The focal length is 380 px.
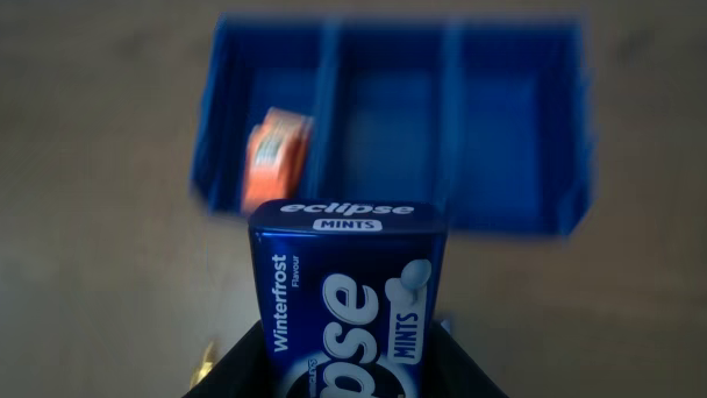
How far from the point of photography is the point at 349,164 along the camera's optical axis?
1.182 feet

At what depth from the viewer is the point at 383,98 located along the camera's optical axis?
1.241 ft

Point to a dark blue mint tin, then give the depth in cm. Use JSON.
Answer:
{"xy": [348, 307], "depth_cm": 6.7}

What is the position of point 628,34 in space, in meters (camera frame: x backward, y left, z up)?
(-0.386, -0.280, 0.167)

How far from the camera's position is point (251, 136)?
0.331 meters

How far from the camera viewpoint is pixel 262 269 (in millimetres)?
67

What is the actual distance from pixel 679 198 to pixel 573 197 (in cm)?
14.2

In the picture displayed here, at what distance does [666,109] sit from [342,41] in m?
0.316

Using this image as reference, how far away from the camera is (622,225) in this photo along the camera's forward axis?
335 millimetres

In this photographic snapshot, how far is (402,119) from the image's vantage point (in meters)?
0.371

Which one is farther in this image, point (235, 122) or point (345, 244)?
point (235, 122)

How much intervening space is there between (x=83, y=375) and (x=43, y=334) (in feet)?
0.182

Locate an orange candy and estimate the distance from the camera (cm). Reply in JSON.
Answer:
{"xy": [277, 157], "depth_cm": 32.0}

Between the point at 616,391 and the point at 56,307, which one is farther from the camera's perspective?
the point at 56,307

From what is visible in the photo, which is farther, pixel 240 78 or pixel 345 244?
pixel 240 78

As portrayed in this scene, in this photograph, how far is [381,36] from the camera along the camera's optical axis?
0.323 meters

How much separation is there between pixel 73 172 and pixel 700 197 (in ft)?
1.958

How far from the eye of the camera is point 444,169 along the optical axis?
286 millimetres

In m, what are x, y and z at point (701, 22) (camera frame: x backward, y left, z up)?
(-0.384, -0.351, 0.177)

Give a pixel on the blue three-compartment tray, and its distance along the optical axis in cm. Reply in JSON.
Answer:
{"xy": [386, 127], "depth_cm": 37.0}
